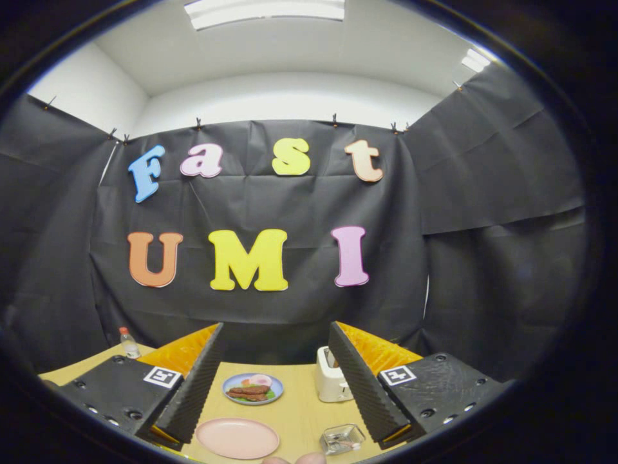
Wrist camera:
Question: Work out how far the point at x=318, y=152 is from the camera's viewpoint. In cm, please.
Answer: 104

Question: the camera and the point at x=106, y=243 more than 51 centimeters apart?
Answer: yes

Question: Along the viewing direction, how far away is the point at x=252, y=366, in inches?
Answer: 25

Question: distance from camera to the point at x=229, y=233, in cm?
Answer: 85

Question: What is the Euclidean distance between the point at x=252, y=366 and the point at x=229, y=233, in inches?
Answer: 26

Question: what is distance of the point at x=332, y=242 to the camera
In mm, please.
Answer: 920

